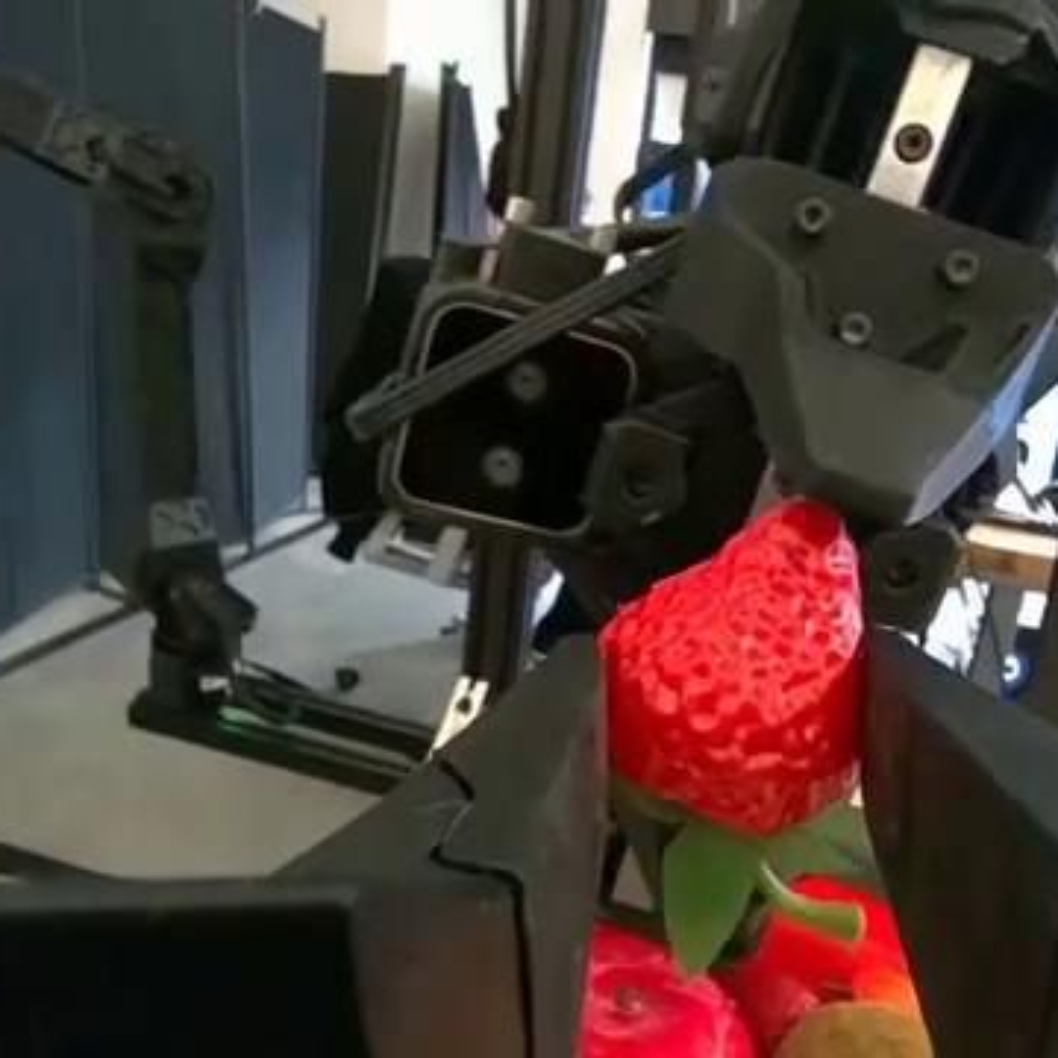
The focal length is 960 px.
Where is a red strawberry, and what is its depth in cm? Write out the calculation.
Pixel: (733, 648)
Edges: (724, 547), (748, 832)
Span in the image = sqrt((748 - 724)^2 + (832 - 547)^2) = 286 px
Real span: about 3.0 cm
Depth = focal length * real span / span in the image = 960 * 3.0 / 286 = 10.1 cm
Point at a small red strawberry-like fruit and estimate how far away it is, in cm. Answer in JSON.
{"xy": [659, 1015], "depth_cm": 24.5}
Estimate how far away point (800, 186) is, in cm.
14.7
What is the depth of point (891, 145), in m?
0.157
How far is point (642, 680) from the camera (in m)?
0.097
